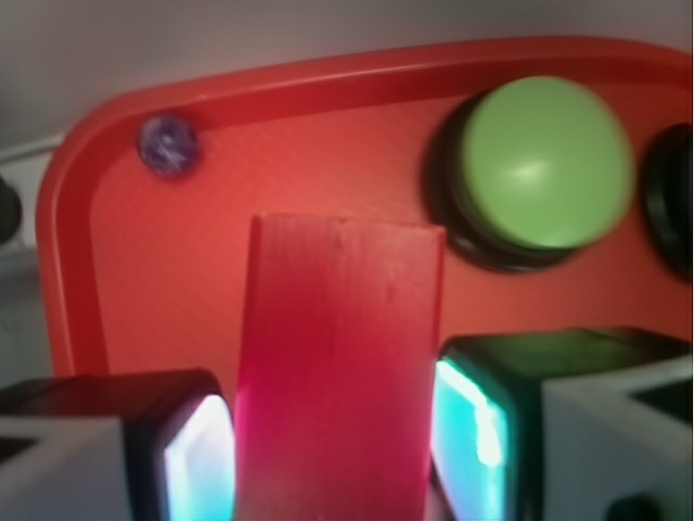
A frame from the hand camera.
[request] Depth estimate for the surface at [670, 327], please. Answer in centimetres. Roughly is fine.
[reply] 17 centimetres
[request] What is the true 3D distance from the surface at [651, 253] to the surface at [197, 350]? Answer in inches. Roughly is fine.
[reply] 9 inches
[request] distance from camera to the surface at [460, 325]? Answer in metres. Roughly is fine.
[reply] 0.17 metres
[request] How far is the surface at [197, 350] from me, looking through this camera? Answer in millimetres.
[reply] 161 millimetres
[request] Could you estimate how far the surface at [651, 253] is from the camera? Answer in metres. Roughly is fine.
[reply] 0.17 metres
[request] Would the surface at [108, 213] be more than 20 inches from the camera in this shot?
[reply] Nope
